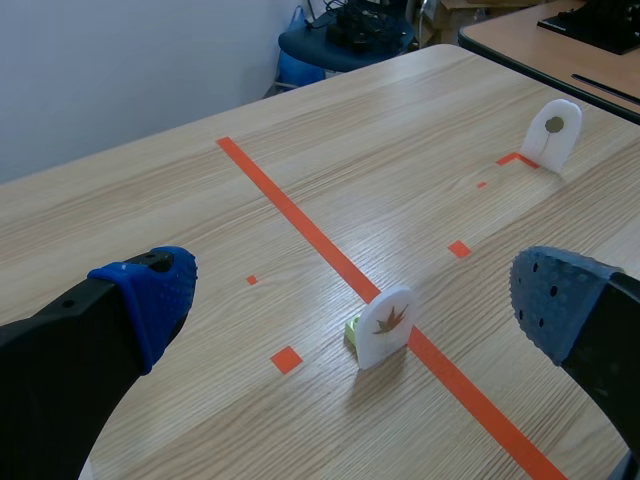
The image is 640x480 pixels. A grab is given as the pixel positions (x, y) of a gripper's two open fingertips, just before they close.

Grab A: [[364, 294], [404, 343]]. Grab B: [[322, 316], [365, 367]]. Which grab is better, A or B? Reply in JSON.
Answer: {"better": "A", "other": "misses"}

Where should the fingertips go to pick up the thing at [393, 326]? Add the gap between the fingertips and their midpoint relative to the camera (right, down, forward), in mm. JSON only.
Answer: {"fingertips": [[344, 338], [421, 296]], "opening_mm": 72, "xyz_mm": [46, 51, 294]}

